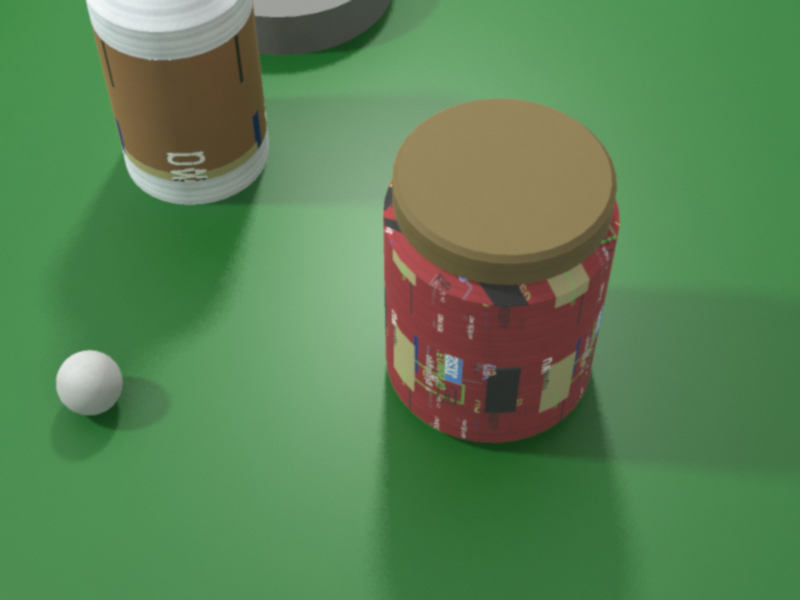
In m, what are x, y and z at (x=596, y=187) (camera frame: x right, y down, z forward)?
(0.066, -0.038, 0.435)

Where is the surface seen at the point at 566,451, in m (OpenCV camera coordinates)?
(0.064, 0.059, 0.503)

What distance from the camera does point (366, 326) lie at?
21.24 inches

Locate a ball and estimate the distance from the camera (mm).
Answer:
(89, 382), 495 mm

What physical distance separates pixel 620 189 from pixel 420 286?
0.586 ft

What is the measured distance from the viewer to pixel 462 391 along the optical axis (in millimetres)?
474

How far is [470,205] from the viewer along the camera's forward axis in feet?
1.411

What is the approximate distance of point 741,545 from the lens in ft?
1.568

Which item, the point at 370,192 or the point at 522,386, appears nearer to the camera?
the point at 522,386

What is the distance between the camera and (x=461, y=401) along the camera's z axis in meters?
0.479

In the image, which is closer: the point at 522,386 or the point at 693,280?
the point at 522,386

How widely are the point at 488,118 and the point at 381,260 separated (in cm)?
12.2

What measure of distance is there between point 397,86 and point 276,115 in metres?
0.061

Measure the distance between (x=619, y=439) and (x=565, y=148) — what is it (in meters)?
0.125

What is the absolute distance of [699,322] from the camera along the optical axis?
1.773 ft

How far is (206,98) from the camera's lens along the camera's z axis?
1.752 ft

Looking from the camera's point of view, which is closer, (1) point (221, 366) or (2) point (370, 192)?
(1) point (221, 366)

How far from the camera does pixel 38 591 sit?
467mm
